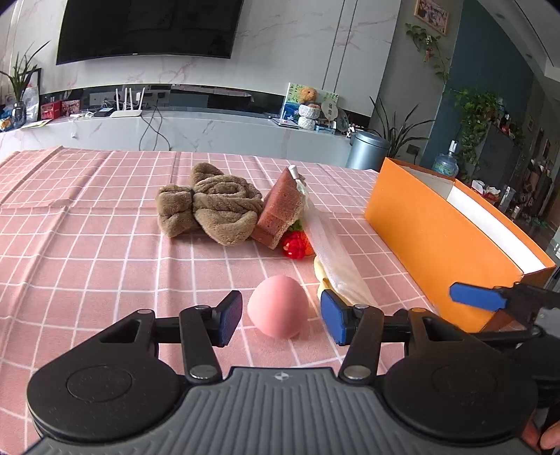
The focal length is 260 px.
(1) Is the pink ball located at [277, 307] too wide to fit between gripper fingers that open to 7.2 cm?
A: No
B: Yes
Solution: A
(2) When the pink ball located at [277, 307] is moved to the reddish sponge block located at [284, 201], is the motion up or down in the image?
A: up
B: down
Solution: A
(3) Which way, left or right, should the orange box located at [444, 232] be dragged across the image to reach the pink ball located at [277, 307]?
A: right
B: left
Solution: B
